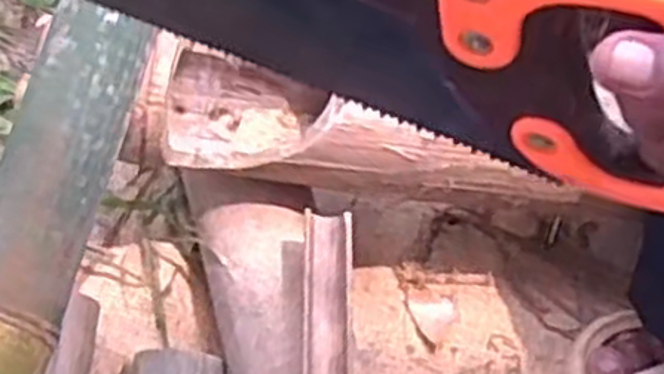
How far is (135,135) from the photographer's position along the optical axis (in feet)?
1.982

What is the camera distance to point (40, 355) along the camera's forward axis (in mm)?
482

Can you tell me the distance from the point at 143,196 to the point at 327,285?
194 mm

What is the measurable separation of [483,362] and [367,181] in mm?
162

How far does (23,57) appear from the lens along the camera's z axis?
814 mm

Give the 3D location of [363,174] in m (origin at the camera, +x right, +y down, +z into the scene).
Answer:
(0.019, -0.008, 0.625)

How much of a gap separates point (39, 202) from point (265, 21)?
0.178m

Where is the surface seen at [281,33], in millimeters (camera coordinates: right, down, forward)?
(-20, -61, 389)

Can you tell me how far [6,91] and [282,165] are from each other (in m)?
0.289

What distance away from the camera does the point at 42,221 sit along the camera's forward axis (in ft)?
1.610

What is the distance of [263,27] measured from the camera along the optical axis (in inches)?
15.38

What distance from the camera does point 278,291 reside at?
2.075ft

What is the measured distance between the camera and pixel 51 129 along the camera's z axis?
0.511 meters

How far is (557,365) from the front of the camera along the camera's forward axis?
0.694m

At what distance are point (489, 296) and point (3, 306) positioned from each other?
36.6 centimetres

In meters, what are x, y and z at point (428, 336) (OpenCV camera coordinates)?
(0.066, 0.102, 0.695)

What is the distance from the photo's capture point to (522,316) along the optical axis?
28.02 inches
